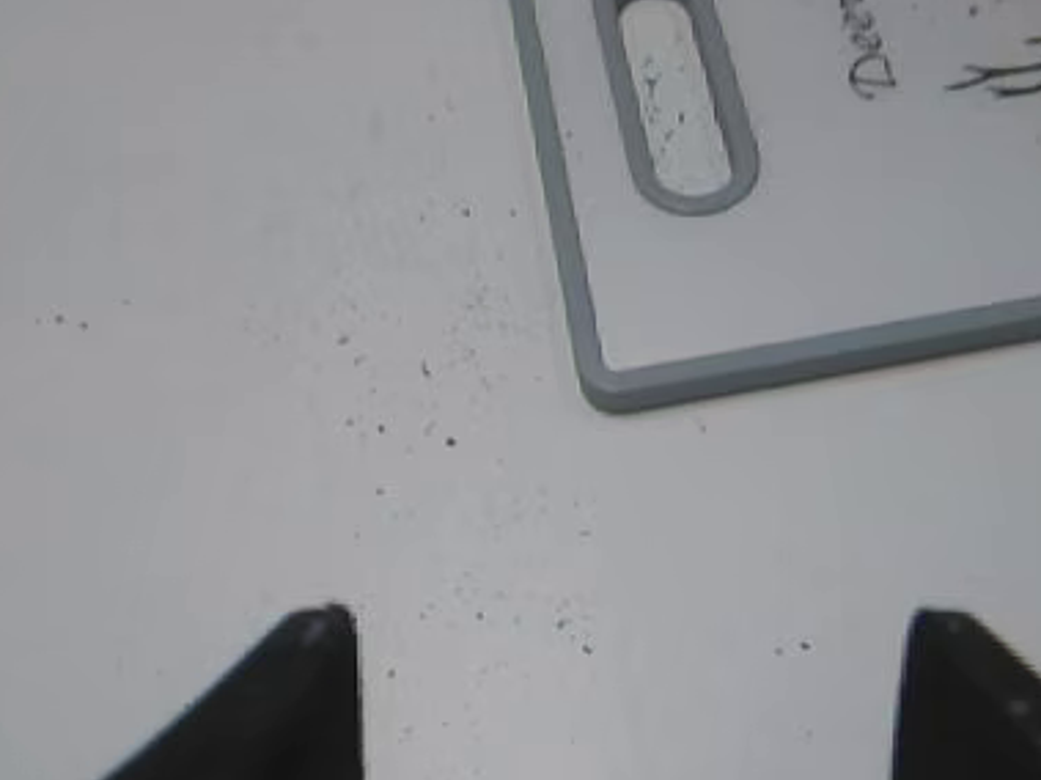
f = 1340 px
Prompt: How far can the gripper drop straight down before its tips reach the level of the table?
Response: The tool tip's height over the table is 21.8 centimetres.

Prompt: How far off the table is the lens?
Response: The lens's height over the table is 33.8 centimetres.

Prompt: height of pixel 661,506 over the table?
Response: Measured up from the table, pixel 661,506 is at 0.0 centimetres.

